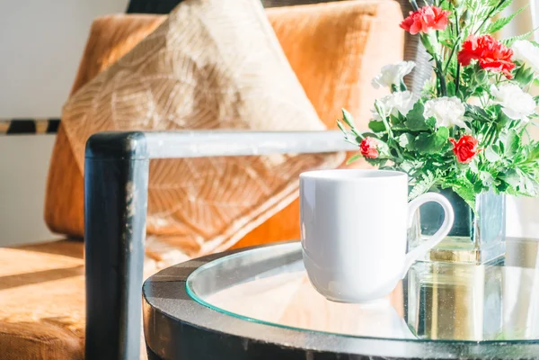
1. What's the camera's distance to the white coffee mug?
around 31.0 inches
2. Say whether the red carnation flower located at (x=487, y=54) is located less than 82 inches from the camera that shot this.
yes
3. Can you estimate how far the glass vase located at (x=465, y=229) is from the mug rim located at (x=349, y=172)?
around 7.4 inches
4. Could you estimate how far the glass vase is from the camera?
around 38.9 inches
